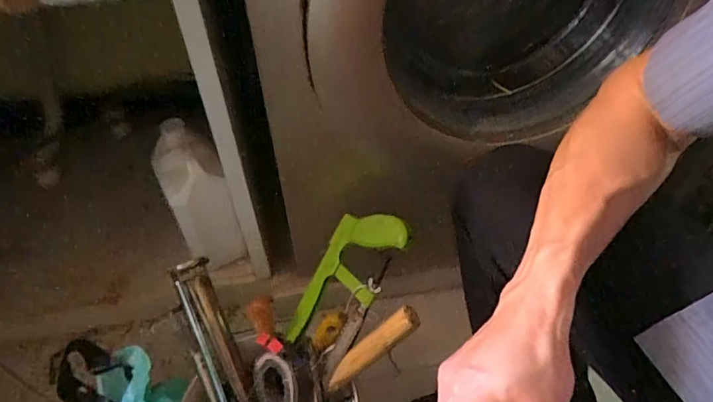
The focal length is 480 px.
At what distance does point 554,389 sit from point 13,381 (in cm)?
78.2

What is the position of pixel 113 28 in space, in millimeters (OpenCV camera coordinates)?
(-271, -193, 531)

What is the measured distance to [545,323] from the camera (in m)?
0.325

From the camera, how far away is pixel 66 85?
0.629 m

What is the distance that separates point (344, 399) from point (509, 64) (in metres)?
0.488

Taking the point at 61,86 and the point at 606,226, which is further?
the point at 61,86

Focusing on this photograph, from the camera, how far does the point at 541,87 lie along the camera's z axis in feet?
2.142

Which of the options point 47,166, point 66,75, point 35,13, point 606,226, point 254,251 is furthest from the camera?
point 254,251

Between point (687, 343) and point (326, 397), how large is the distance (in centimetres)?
38.9

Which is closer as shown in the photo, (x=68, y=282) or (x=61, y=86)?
(x=61, y=86)

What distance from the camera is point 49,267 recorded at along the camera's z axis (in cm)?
76.0

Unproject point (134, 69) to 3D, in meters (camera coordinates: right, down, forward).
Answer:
(-0.279, -0.165, 0.596)

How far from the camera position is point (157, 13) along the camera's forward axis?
0.484 meters

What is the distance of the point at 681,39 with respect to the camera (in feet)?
1.107

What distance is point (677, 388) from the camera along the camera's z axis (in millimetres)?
374

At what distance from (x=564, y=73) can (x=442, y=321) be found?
451 millimetres

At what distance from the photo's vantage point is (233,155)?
26.72 inches

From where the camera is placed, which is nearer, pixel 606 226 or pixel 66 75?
pixel 606 226

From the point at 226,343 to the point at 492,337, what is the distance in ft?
1.352

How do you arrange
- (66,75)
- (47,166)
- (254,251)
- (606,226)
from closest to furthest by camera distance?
(606,226), (66,75), (47,166), (254,251)

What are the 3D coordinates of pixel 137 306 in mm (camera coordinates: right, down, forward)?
(-374, 179, 811)

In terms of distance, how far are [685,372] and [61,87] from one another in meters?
0.754

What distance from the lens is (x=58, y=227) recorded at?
74.9 centimetres
